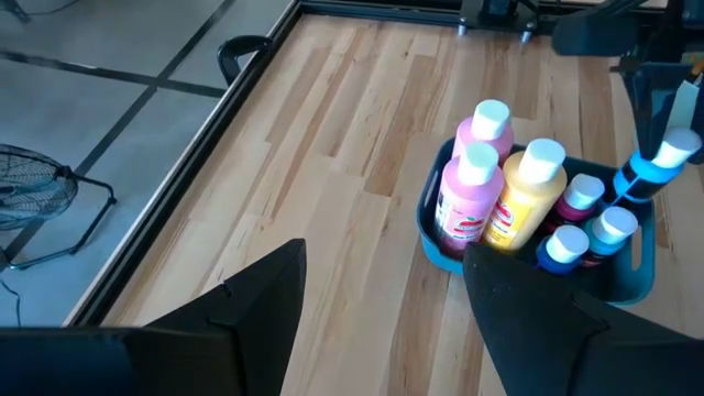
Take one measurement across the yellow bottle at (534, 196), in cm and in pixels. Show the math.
True span ~ 3.9 cm
Edges: (504, 188), (553, 202)
Apparent span = sqrt((553 - 504)**2 + (202 - 188)**2) = 51 px
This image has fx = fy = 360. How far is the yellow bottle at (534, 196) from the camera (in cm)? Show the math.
Depth = focal length * true span / apparent span = 360 * 3.9 / 51 = 27.5 cm
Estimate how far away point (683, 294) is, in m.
0.357
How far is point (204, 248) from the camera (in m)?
0.436
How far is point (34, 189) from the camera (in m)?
1.262
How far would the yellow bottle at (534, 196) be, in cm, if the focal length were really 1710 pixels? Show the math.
Depth = focal length * true span / apparent span = 1710 * 3.9 / 51 = 130.8 cm
